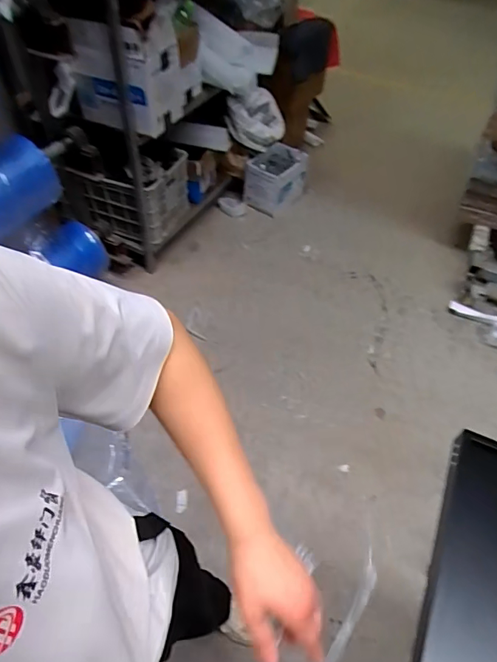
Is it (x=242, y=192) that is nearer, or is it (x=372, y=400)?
(x=372, y=400)

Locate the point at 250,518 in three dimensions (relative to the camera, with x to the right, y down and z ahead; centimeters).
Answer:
(0.2, 16.9, 39.0)

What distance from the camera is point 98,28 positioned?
4.296 ft

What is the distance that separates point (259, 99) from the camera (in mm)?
2257

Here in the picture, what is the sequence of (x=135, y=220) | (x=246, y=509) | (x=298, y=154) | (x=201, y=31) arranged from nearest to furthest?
(x=246, y=509), (x=201, y=31), (x=135, y=220), (x=298, y=154)

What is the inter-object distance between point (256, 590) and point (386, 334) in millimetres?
1639

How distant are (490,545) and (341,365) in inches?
48.06

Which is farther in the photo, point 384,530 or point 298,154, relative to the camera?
point 298,154

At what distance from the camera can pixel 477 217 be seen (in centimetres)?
211.9

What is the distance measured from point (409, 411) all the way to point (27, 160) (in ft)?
5.149

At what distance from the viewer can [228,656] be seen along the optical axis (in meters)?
1.142

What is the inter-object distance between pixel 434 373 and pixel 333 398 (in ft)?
1.434

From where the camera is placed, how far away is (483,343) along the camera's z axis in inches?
71.89

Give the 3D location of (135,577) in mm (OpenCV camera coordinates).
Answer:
(-110, 241, 423)

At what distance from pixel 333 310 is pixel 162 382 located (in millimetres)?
1707

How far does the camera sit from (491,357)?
5.795 ft

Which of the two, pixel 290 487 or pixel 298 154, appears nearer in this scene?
pixel 290 487

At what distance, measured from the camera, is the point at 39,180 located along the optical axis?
125.4 centimetres

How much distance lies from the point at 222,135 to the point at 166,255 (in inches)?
25.15

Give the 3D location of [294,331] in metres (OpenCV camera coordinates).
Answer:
(0.200, 0.001, 1.894)

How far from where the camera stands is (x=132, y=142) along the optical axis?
5.279 feet

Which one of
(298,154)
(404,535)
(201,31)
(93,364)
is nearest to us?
(93,364)

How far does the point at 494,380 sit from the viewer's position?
1.720 meters
